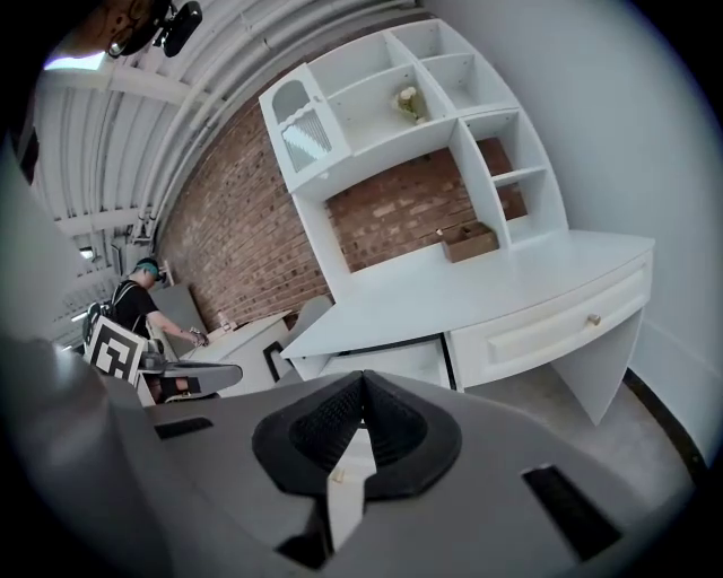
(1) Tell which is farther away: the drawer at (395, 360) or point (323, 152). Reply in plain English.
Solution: Point (323, 152) is the farther one.
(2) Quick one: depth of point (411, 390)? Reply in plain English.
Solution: Its depth is about 0.078 meters.
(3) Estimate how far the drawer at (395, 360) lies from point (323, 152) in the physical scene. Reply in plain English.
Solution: I get 0.766 meters.
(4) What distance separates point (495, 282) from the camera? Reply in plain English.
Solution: The camera is 0.332 meters from point (495, 282).
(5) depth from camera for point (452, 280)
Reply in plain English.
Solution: Depth: 0.456 meters.
